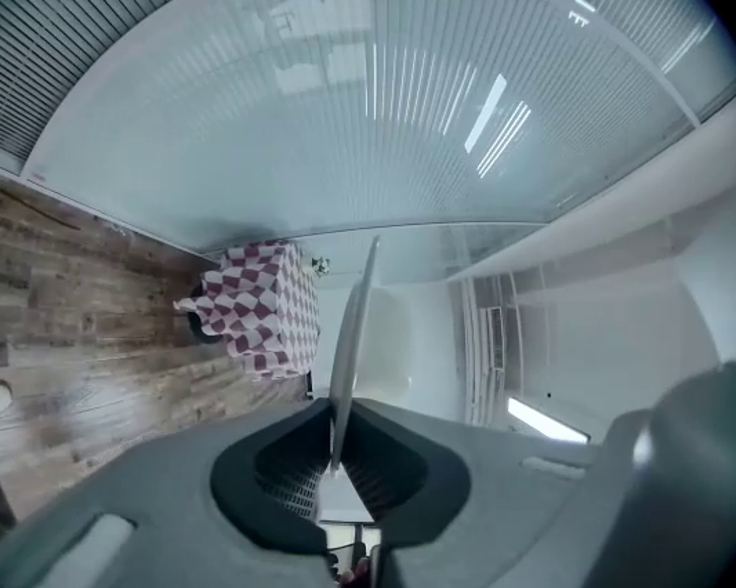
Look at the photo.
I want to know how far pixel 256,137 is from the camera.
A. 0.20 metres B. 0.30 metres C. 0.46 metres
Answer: C
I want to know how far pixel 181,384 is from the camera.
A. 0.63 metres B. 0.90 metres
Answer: B
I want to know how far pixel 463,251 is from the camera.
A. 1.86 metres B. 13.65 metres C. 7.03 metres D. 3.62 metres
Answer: A
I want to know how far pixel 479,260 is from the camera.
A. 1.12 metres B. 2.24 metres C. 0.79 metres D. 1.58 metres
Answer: B
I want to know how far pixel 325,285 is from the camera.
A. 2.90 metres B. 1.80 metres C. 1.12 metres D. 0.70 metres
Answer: A
